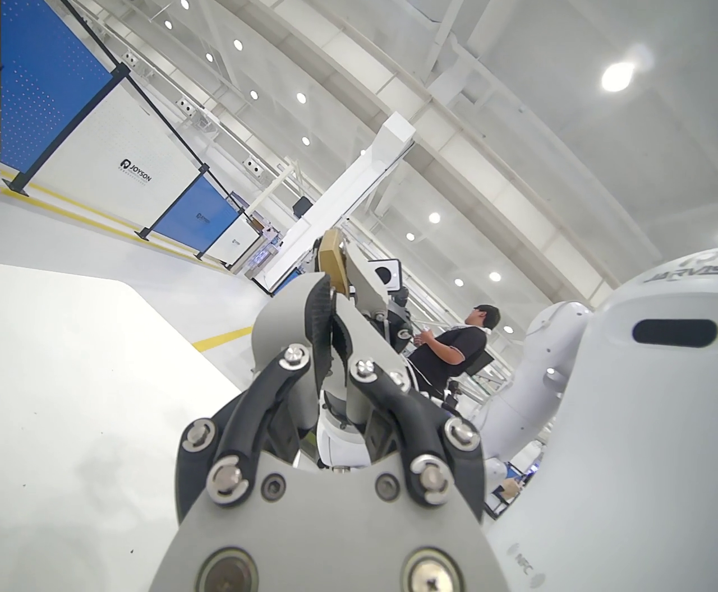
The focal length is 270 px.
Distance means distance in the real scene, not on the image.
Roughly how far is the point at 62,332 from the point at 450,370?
5.980 ft

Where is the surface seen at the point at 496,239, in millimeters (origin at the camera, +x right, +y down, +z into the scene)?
(3659, -1397, 6170)

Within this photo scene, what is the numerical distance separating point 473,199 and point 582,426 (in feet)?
22.384

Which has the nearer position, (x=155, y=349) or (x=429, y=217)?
(x=155, y=349)

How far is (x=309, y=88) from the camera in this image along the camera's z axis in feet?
20.628

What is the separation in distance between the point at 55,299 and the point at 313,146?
25.979 ft

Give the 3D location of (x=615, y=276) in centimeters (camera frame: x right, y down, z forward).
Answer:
(614.2, -50.6, 559.6)

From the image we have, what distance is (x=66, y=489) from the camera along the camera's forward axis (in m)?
0.218

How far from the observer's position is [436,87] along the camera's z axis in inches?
216.54

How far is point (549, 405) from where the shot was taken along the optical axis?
1.444 ft

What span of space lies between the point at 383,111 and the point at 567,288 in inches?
225.71

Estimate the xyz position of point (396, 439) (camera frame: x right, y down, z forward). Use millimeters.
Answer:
(17, 42, 80)

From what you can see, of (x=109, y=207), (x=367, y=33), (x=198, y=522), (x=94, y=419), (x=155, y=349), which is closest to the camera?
(x=198, y=522)

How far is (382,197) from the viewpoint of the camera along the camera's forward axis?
7.273 m

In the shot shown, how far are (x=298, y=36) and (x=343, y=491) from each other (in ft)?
27.690

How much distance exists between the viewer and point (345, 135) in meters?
6.752

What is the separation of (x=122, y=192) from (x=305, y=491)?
3.527m

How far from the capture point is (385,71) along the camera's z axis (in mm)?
5773

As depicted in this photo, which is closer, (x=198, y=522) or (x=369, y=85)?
(x=198, y=522)

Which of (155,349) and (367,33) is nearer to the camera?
(155,349)

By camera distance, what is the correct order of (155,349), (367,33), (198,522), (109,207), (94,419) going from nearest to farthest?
(198,522) → (94,419) → (155,349) → (109,207) → (367,33)

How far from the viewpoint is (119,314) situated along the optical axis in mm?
491

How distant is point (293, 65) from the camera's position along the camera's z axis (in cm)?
610.7
